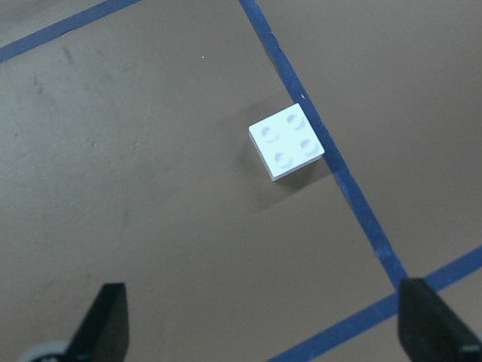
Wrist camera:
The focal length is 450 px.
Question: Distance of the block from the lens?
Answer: ~24.8 centimeters

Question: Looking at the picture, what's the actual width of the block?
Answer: ~3.3 centimeters

